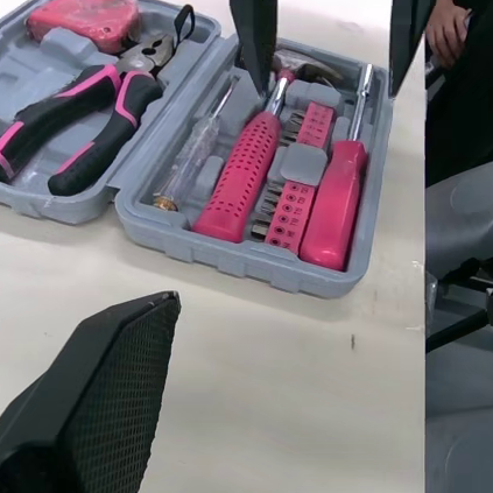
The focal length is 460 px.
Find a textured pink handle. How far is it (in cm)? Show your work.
Pixel: (241, 181)
Opposite edges: (224, 168), (261, 187)
Apparent size = sqrt((261 - 224)**2 + (187 - 168)**2) = 42 px
Physical size ~ 2.2 cm
Depth = focal length * physical size / apparent size = 460 * 2.2 / 42 = 24.1 cm
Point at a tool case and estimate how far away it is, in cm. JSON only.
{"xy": [275, 267], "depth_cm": 20.1}
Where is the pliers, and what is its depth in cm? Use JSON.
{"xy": [111, 139], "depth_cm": 23.2}
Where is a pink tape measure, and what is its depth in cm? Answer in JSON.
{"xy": [84, 14], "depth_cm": 29.4}
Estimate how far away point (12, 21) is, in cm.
28.0
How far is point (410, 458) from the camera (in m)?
0.181
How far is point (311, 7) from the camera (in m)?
0.420
